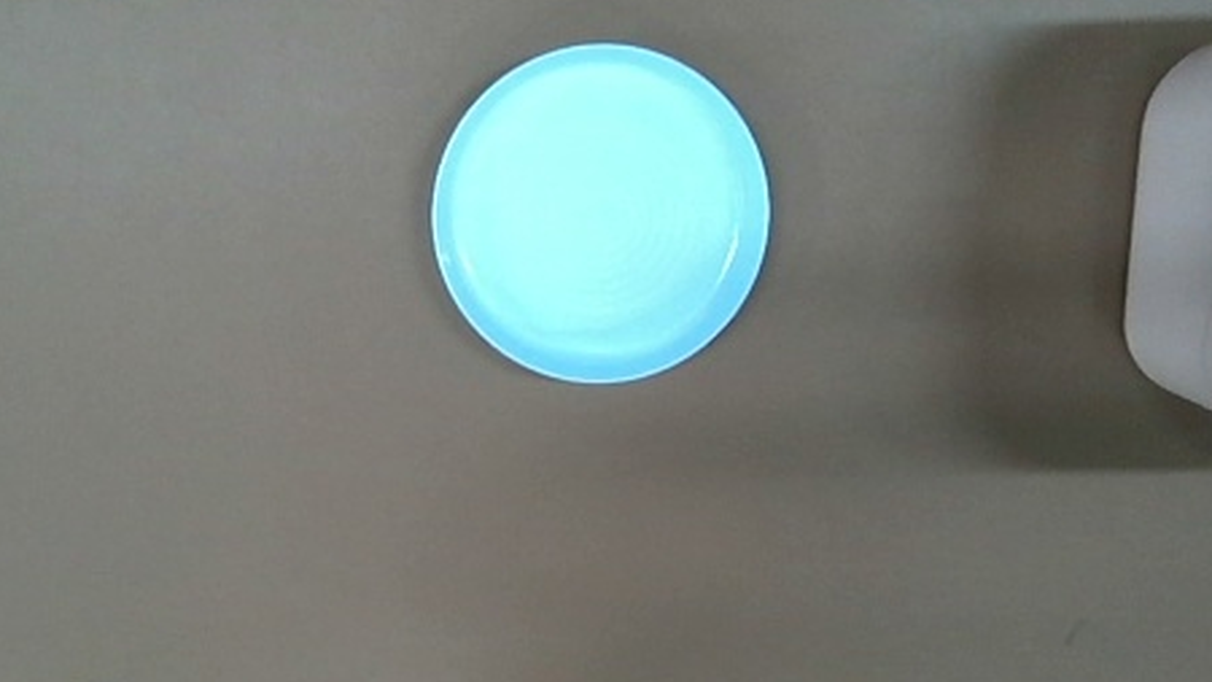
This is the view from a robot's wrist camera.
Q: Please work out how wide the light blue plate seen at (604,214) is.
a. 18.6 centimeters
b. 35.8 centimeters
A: a. 18.6 centimeters
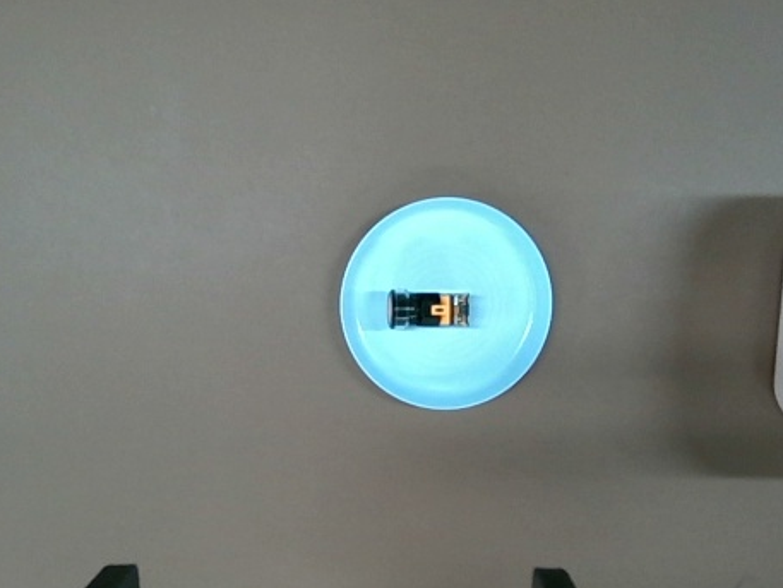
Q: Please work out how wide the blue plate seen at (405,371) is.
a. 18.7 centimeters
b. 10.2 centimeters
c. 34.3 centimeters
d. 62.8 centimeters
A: a. 18.7 centimeters
